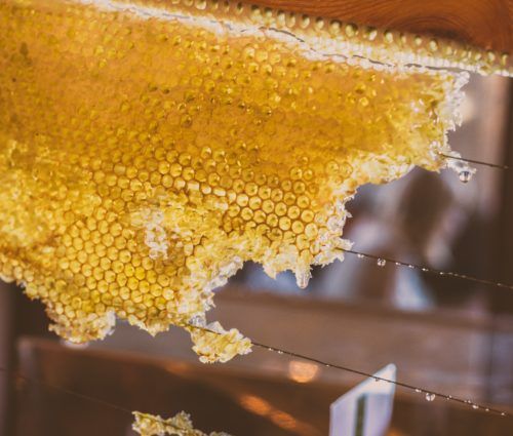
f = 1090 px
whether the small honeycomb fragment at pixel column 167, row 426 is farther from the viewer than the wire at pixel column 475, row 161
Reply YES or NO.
YES

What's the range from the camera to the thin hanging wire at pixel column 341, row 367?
429mm

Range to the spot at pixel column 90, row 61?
460mm

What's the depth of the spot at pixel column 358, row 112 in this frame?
419mm

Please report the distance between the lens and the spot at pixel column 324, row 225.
427mm

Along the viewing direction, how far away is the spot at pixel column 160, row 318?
460mm

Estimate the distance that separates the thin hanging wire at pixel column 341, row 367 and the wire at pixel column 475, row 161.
97mm

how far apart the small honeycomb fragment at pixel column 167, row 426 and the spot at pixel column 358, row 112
167mm

